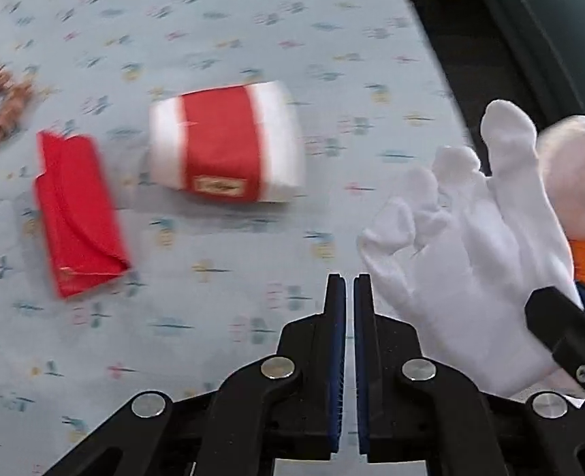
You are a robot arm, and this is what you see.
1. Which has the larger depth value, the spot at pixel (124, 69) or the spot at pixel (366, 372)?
The spot at pixel (124, 69).
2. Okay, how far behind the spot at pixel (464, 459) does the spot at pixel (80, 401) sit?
15.2 centimeters.
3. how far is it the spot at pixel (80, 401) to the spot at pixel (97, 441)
17.9 centimeters.
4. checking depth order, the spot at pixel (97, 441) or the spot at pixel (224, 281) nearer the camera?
The spot at pixel (97, 441).
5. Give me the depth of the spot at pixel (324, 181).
27.6 centimeters.
